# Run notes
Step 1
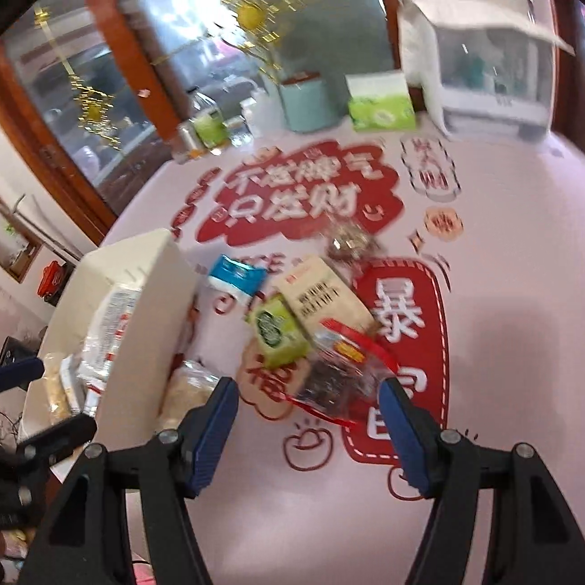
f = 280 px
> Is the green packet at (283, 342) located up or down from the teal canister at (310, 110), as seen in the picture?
down
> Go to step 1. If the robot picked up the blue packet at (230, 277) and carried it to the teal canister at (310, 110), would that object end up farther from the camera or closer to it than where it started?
farther
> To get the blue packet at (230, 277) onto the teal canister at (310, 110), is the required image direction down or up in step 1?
up
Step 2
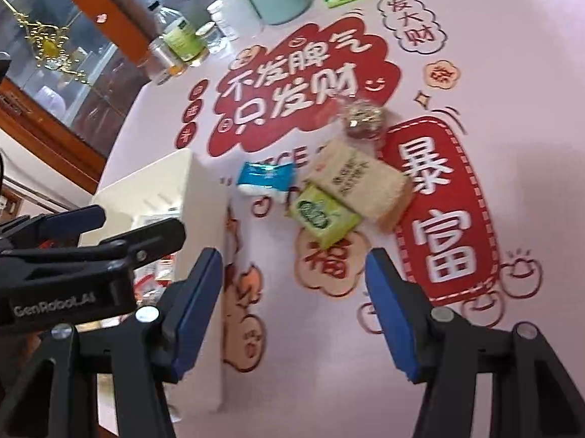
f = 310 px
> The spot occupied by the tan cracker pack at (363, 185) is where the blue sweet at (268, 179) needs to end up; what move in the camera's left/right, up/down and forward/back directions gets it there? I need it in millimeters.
right by 102; down by 4; back by 59
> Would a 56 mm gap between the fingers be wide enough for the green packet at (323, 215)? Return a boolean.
True
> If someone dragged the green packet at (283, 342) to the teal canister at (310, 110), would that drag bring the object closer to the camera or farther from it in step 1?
farther
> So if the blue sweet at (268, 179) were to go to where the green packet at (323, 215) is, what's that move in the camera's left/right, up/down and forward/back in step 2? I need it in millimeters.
right by 61; down by 34; back by 60
